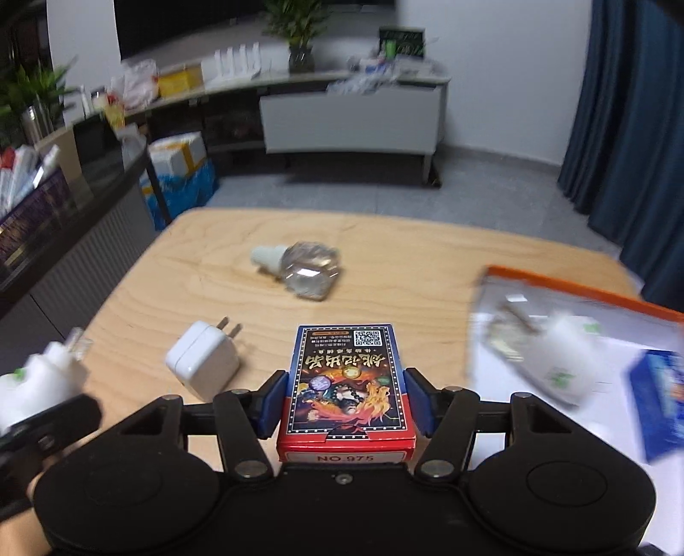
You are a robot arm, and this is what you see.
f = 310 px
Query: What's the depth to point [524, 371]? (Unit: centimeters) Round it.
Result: around 19 cm
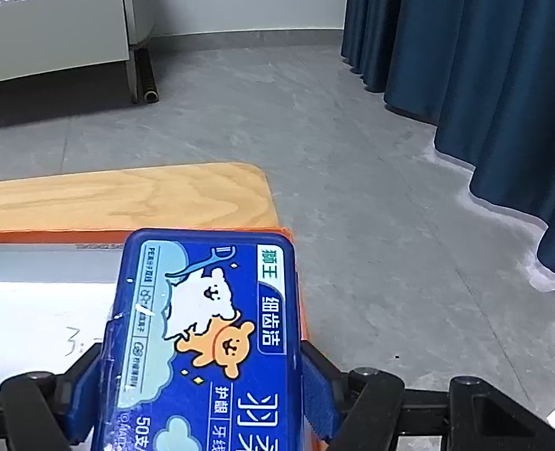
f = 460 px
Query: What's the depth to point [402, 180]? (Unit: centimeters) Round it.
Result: around 108 cm
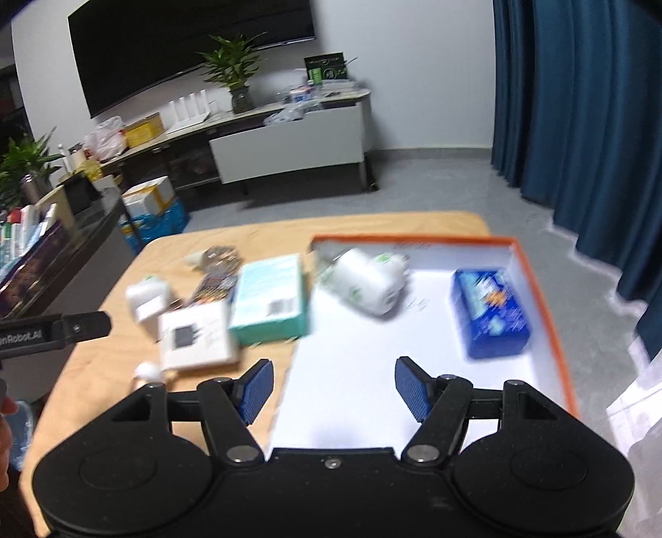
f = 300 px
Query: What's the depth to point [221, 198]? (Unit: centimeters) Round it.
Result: around 151 cm
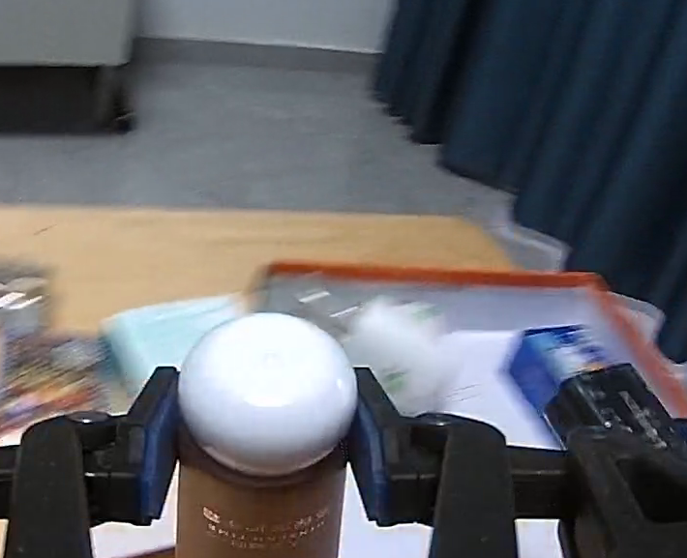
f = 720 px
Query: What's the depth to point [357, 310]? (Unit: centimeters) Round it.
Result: around 37 cm
